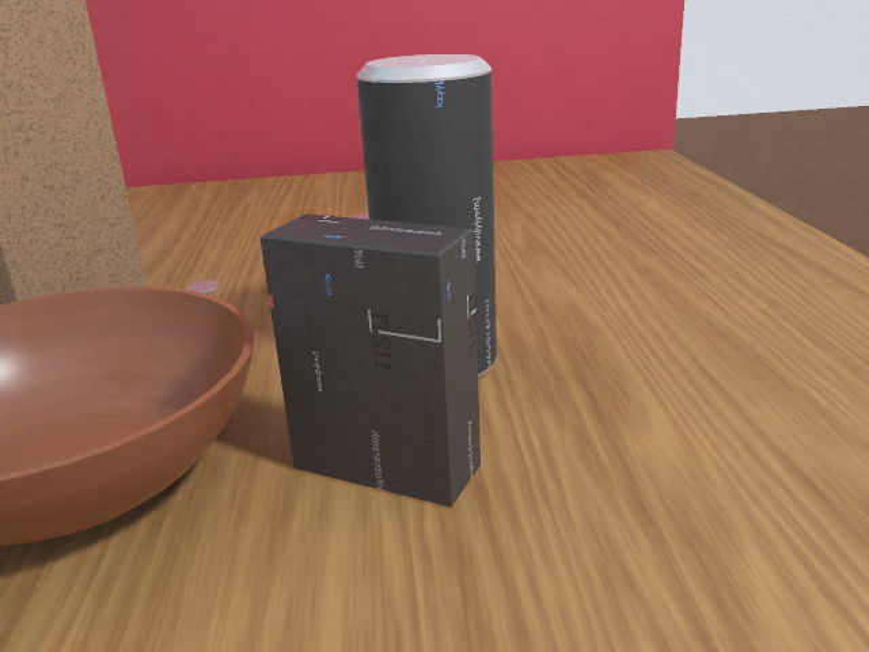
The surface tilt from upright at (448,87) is 0 deg.
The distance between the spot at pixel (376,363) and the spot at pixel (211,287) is 10 inches.
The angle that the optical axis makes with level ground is 24 deg.
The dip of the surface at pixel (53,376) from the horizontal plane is 46 deg.
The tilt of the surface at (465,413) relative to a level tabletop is 90 deg.
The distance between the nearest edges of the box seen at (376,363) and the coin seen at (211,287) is 7 inches.
